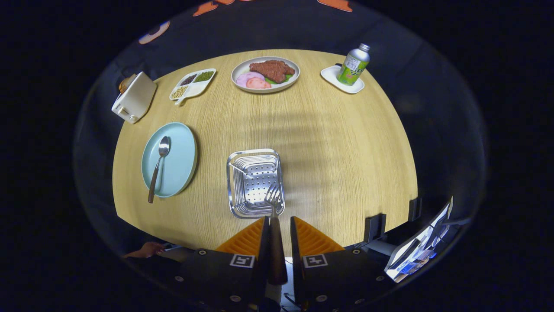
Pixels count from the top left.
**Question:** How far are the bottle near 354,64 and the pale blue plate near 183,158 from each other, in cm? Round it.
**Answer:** Approximately 52 centimetres

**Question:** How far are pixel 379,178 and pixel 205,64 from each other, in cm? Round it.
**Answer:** Approximately 78 centimetres

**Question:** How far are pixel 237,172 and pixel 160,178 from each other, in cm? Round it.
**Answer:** Approximately 23 centimetres

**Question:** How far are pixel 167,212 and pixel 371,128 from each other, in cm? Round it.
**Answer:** Approximately 61 centimetres

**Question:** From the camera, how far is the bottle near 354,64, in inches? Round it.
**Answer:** Approximately 10 inches

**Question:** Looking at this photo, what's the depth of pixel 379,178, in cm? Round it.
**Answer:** Approximately 29 centimetres

